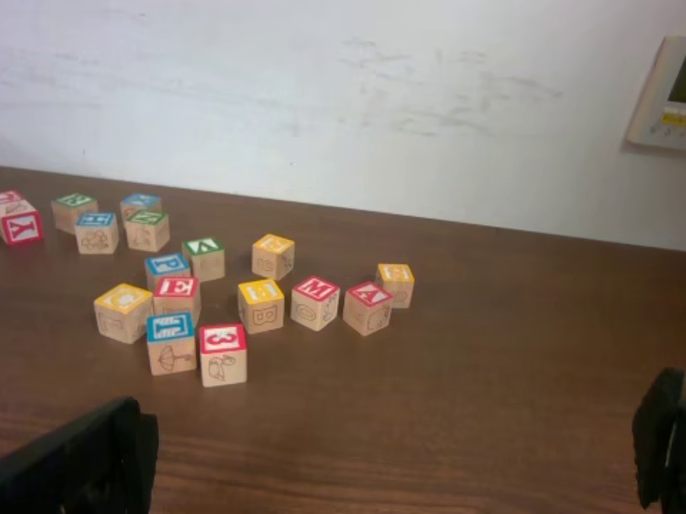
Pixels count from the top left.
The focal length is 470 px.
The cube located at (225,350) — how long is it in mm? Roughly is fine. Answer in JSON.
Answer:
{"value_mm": 42}
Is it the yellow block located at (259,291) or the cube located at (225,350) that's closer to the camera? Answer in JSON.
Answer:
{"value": "cube"}
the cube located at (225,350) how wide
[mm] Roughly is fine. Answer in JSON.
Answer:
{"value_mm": 30}
